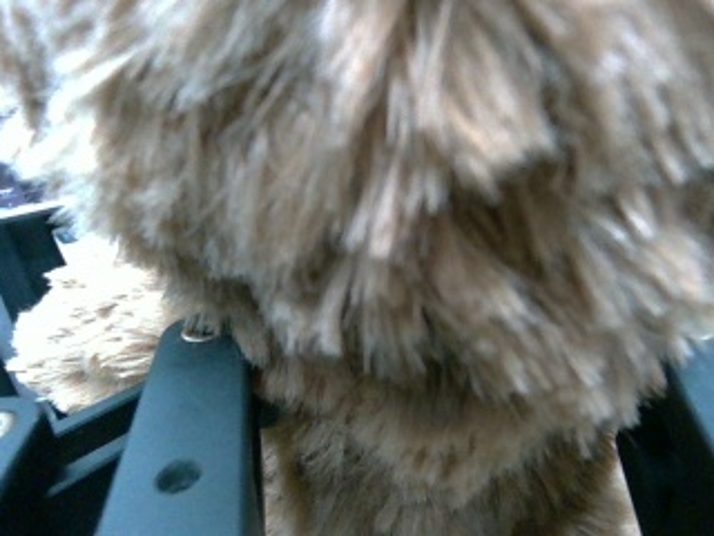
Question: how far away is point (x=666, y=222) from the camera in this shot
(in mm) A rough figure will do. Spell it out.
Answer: Fifty-one millimetres

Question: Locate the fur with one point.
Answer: (x=422, y=278)

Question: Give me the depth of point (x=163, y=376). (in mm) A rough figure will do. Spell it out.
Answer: Seventy millimetres

